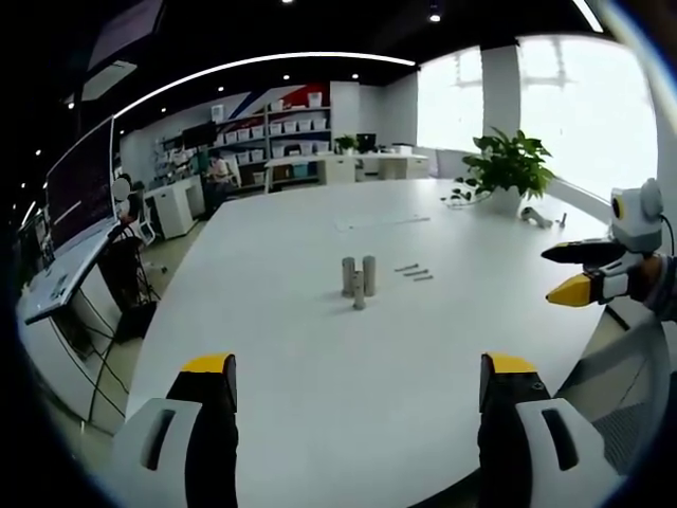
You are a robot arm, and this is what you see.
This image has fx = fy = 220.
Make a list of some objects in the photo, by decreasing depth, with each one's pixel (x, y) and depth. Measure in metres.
- white storage bin: [321, 146]; 4.672 m
- white storage bin: [306, 148]; 4.612 m
- white storage bin: [278, 150]; 4.478 m
- white storage bin: [318, 124]; 4.447 m
- white storage bin: [304, 125]; 4.358 m
- white storage bin: [275, 128]; 4.212 m
- white storage bin: [257, 131]; 4.136 m
- white storage bin: [315, 98]; 4.131 m
- green potted plant: [347, 144]; 3.109 m
- white desk: [333, 168]; 2.761 m
- black monitor: [203, 134]; 2.648 m
- white desk: [178, 205]; 2.432 m
- green potted plant: [506, 170]; 0.654 m
- white desk: [358, 320]; 0.316 m

